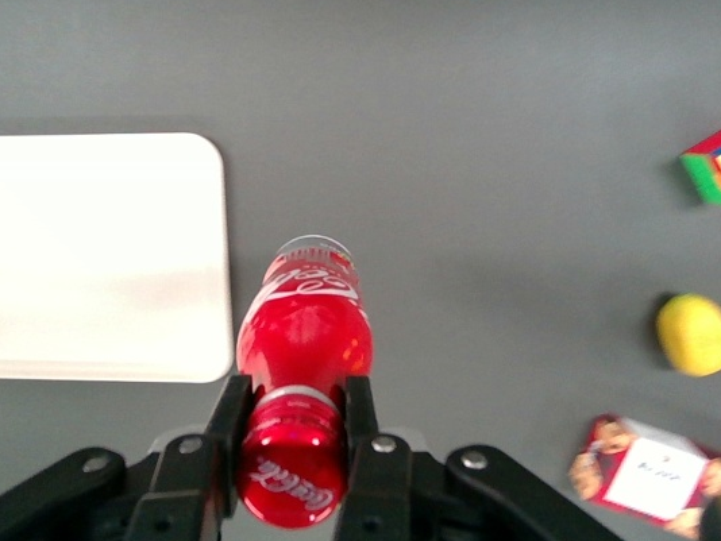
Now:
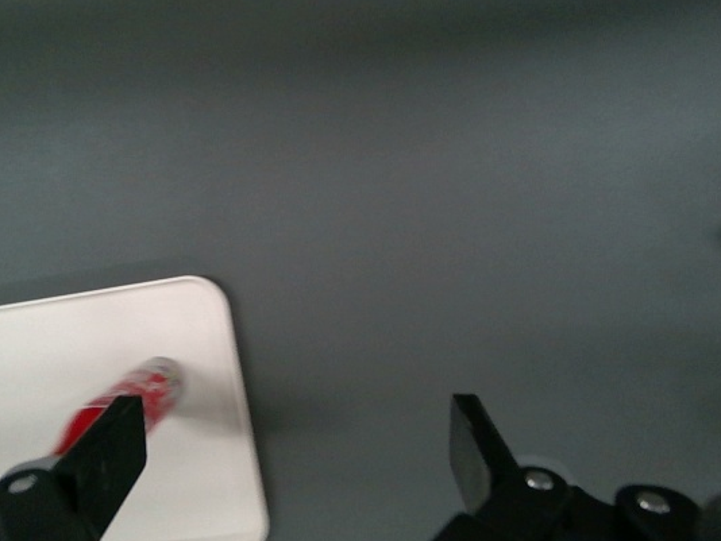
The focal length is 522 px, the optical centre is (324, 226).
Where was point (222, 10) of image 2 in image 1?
out of view
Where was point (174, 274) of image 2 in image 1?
[178, 130]
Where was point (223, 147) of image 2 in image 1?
[235, 19]
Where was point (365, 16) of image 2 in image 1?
out of view
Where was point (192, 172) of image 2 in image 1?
[204, 38]
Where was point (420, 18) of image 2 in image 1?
out of view
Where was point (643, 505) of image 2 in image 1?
on the gripper
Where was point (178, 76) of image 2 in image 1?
out of view
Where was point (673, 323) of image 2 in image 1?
[604, 238]
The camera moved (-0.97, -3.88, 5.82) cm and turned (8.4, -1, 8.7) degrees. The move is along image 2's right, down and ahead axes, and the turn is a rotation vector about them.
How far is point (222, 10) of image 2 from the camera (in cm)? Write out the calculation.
Same point in image 1: out of view, so can't triangulate
Estimated depth ≈ 45.0 cm
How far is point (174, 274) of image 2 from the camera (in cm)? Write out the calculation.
Same point in image 1: (178, 130)
Lens distortion: small
With the camera's turn undone = (178, 130) rotated by (-8.4, 1, -8.7) degrees = (183, 230)
Parallax in y = 230 - 274 = -44 px
Pixels from centre = 230 - 226 = 4 px
Depth = (focal length × move down - pixels from centre × move ahead) / parallax = (522 × (-3.88) - 4 × 5.82) / (-44) = (-2025.36 - 23.28) / (-44) = -2048.64 / (-44) = 46.6 cm
